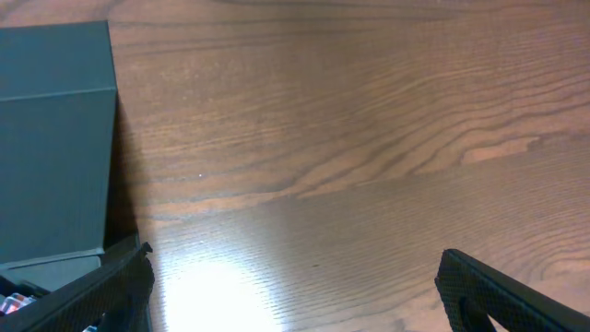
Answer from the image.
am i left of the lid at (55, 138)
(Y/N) N
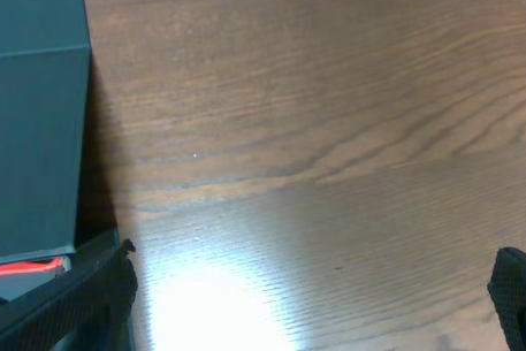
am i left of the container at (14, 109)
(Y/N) N
